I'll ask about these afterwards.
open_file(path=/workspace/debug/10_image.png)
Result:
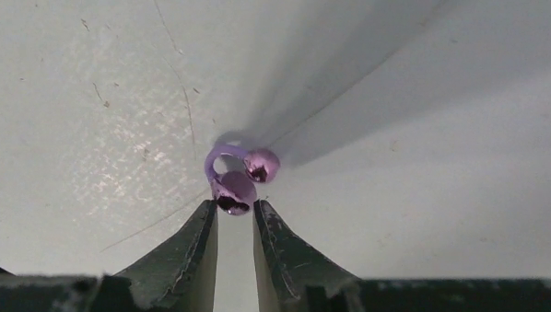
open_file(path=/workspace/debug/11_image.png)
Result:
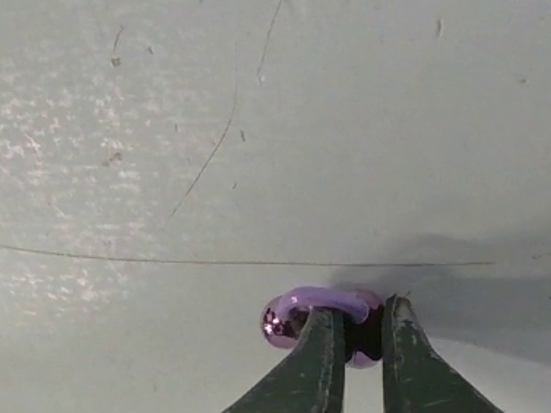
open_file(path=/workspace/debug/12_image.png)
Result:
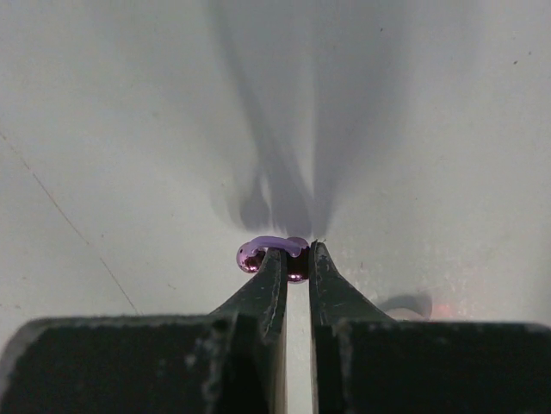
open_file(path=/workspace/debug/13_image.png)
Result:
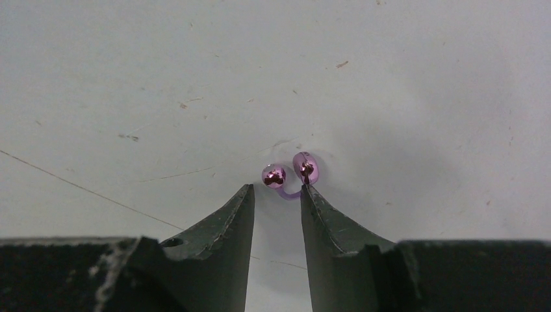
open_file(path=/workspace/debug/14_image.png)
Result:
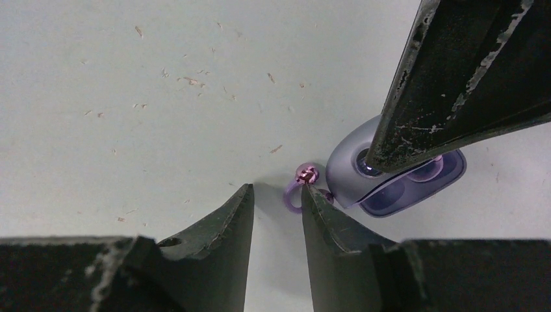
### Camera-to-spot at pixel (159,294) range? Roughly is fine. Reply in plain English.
The camera depth at the spot at pixel (159,294) is 4 cm.

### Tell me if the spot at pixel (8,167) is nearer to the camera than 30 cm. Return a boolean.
true

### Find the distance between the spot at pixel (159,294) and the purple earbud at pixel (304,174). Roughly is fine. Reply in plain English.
The spot at pixel (159,294) and the purple earbud at pixel (304,174) sit about 12 cm from each other.

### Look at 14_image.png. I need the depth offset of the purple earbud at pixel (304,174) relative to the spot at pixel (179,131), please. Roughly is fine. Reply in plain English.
Relative to the camera, the purple earbud at pixel (304,174) is deeper than the spot at pixel (179,131) by 3 cm.

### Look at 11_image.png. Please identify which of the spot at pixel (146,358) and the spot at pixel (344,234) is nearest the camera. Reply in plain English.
Of the spot at pixel (146,358) and the spot at pixel (344,234), the lower depth value goes to the spot at pixel (344,234).

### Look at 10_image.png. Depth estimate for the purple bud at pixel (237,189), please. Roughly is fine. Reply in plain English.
In camera coordinates, the purple bud at pixel (237,189) has a depth of 15 cm.

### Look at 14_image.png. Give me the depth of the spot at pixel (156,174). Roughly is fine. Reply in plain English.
In camera coordinates, the spot at pixel (156,174) has a depth of 13 cm.

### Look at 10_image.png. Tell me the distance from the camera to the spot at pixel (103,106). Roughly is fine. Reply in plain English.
Relative to the camera, the spot at pixel (103,106) sits at a depth of 14 cm.

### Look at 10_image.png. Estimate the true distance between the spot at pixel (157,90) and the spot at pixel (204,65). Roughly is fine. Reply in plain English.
Taking depth into account, the spot at pixel (157,90) and the spot at pixel (204,65) are 2 cm apart.

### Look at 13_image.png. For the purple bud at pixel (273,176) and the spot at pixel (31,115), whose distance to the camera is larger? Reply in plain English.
Seen from the camera, of the purple bud at pixel (273,176) and the spot at pixel (31,115) the further one is the purple bud at pixel (273,176).

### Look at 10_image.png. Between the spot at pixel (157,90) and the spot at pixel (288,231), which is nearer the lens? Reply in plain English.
Depth-wise, of the spot at pixel (288,231) and the spot at pixel (157,90), the nearer is the spot at pixel (288,231).

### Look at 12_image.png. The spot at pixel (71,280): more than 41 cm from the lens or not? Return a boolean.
false

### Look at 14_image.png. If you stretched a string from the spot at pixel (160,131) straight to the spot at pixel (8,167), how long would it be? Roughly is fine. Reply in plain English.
The estimated distance from the spot at pixel (8,167) to the spot at pixel (160,131) is 6 cm.

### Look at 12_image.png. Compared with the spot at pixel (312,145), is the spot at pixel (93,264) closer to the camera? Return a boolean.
false

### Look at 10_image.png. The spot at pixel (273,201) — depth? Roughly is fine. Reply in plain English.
The spot at pixel (273,201) appears at a camera distance of 17 cm.

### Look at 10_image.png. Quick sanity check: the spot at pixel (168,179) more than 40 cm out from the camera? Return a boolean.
false

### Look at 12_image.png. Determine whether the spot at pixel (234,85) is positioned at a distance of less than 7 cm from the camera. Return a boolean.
false

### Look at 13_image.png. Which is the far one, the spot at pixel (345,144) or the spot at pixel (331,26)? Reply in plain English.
Checking the spot at pixel (345,144) against the spot at pixel (331,26), the farther from the camera turns out to be the spot at pixel (345,144).

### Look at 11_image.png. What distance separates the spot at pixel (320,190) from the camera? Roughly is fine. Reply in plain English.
The photo places the spot at pixel (320,190) at a depth of 15 cm.

